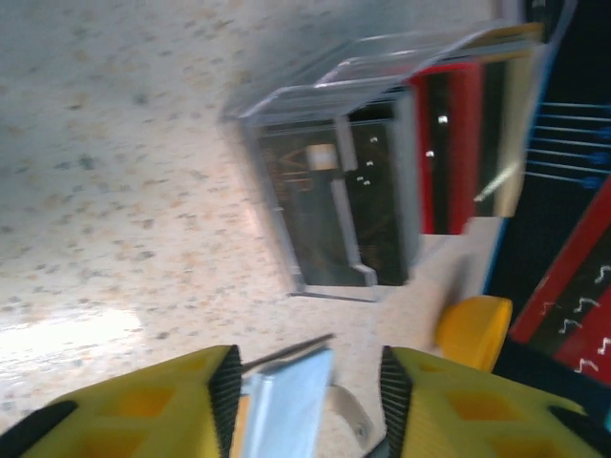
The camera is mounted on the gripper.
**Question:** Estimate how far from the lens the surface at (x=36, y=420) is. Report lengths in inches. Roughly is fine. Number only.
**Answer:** 2

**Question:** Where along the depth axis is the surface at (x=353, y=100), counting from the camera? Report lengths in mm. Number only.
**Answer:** 131

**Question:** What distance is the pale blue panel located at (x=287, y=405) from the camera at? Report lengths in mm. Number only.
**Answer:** 223

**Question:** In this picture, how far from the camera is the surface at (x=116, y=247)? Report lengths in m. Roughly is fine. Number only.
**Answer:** 0.13

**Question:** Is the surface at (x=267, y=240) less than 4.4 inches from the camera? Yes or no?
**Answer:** no

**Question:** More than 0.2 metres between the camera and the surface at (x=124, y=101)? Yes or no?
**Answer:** no

